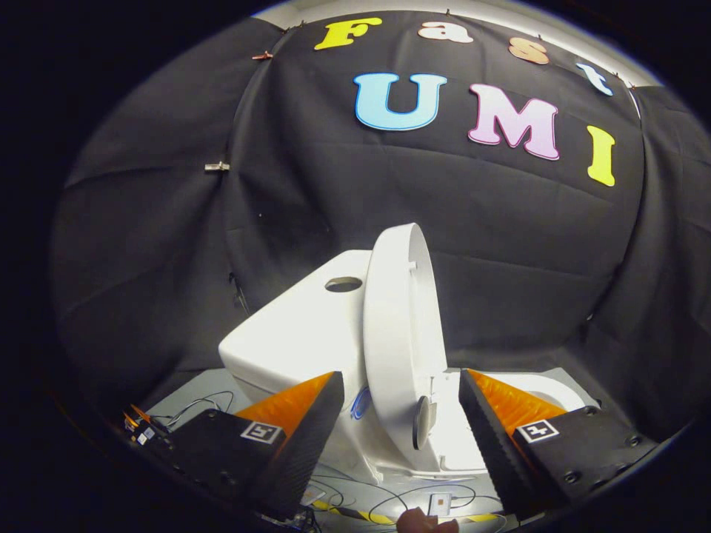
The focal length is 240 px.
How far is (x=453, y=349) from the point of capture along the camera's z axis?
1.022 m

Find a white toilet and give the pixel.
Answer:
(295, 340)

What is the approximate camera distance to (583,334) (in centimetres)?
77.4

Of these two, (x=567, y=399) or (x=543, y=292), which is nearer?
(x=567, y=399)

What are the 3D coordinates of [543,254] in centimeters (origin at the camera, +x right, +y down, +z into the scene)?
(70.7, -5.9, 70.3)

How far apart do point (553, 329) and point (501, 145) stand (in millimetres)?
998

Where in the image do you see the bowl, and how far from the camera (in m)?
[554, 389], 0.396 m

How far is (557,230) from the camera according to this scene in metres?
0.645

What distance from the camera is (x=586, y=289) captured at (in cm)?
68.0

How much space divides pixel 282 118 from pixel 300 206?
46.1cm

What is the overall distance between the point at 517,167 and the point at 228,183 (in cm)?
113.6

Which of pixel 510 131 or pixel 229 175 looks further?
pixel 229 175

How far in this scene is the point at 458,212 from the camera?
0.752 metres

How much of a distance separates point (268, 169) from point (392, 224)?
583mm

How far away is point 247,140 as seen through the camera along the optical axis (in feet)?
2.691

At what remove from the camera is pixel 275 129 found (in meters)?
0.795

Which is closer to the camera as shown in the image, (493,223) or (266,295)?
(493,223)

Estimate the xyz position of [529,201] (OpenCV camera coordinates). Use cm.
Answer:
(59.7, -27.4, 64.8)

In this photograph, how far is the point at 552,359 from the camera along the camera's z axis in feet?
2.933
